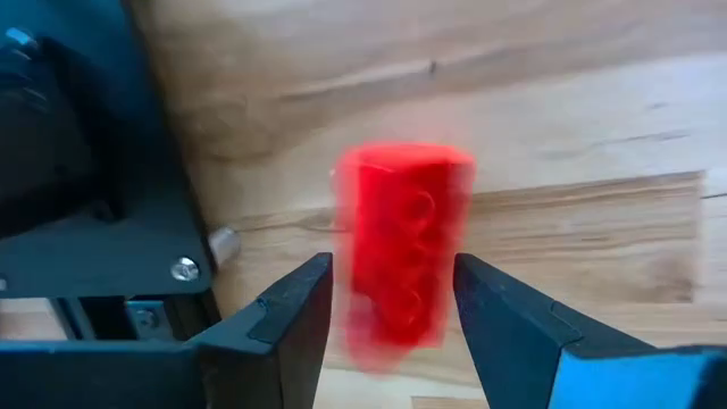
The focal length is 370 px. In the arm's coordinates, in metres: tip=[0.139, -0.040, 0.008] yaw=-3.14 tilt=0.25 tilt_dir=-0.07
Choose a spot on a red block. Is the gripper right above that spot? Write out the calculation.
Red block: pixel (400, 238)
Spot straight below the gripper: (404, 258)
Gap right in the picture ≈ -0.001 m
Gap up in the picture ≈ 0.007 m
Picture right, in the arm's axes = (cos(yaw), sin(yaw)) = (cos(-3.14), sin(-3.14)) = (-1.000, -0.002)
Picture up, in the arm's axes = (-sin(yaw), cos(yaw)) = (0.002, -1.000)
Move = gap right · picture right + gap up · picture up = -0.001 · (-1.000, -0.002) + 0.007 · (0.002, -1.000) = (0.001, -0.007) m
Target = tip + move = (0.139, -0.040) + (0.001, -0.007) = (0.140, -0.047) m
Length of the move = √(0.001² + (-0.007)²) = 0.007 m
Lined up (within 0.02 m)? 0.007 < 0.02, so yes
